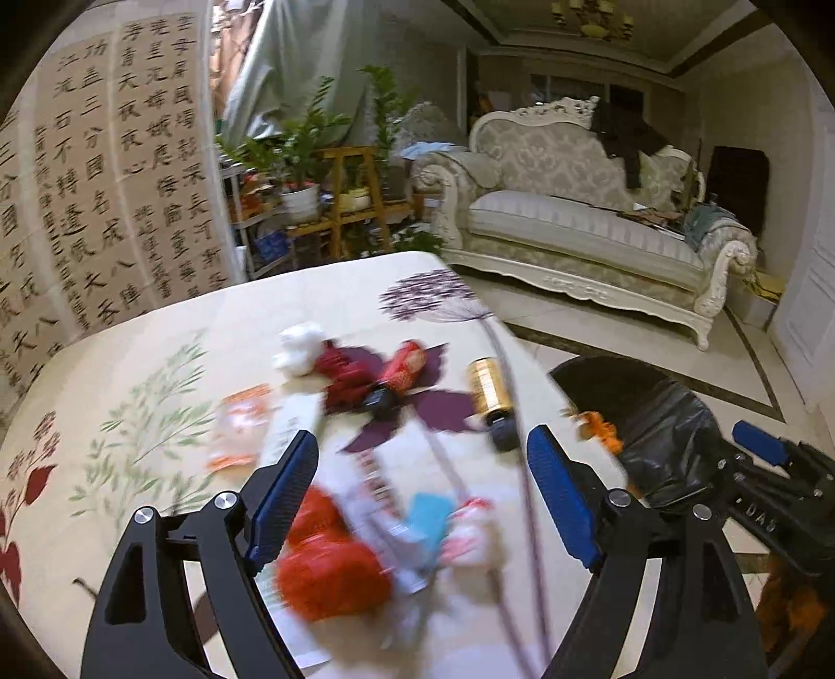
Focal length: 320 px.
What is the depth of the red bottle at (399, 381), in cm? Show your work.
Real size ≈ 2.3 cm
Edge pixels: (382, 371), (409, 388)
Size in pixels = √((409 - 382)² + (388 - 371)²) = 32 px
Depth = focal length · real size / size in pixels = 320 · 2.3 / 32 = 23.0 cm
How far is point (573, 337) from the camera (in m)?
1.353
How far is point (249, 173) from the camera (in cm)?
130.4
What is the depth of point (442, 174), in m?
1.449
